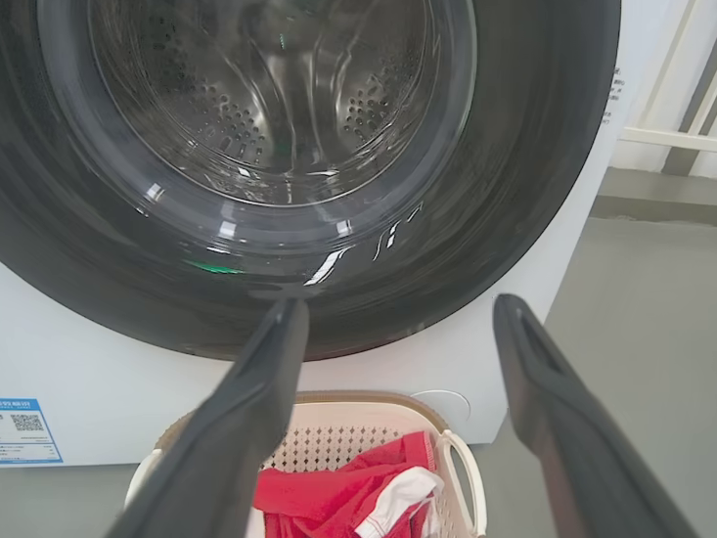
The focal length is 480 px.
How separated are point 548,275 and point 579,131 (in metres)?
0.151

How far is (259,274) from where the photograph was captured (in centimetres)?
45.2

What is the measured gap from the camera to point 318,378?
0.530m

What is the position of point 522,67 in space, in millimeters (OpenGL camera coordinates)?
(129, 158, -360)

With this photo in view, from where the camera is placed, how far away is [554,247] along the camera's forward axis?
44.7 cm

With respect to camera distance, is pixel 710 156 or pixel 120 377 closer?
pixel 120 377

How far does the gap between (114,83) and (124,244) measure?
0.128 meters

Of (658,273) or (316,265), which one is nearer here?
(316,265)

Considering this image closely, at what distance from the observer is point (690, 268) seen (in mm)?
1256

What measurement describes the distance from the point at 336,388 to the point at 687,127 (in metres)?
1.454

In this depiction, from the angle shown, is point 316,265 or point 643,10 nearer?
point 643,10

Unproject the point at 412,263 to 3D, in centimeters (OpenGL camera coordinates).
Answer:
(5.3, 0.4, -45.0)

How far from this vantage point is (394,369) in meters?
0.525

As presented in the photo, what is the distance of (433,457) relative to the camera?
0.521 meters

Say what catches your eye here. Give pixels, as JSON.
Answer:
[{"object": "steel drum", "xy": [261, 87]}]

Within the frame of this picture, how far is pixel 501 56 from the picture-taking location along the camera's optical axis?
363mm

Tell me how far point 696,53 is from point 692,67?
41 mm

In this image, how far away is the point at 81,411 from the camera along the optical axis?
0.517 meters
